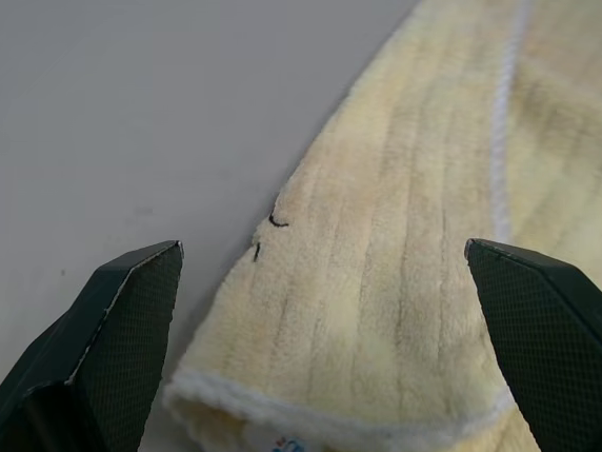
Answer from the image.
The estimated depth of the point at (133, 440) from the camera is 7.1 cm.
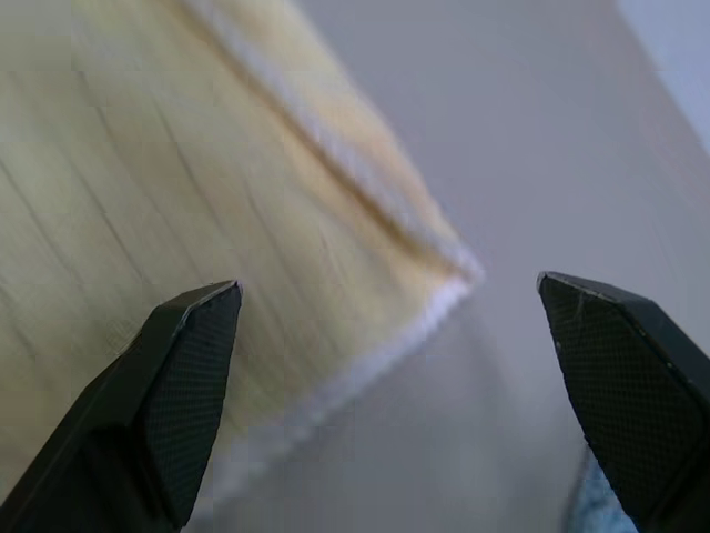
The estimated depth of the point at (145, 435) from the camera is 5.8 cm.
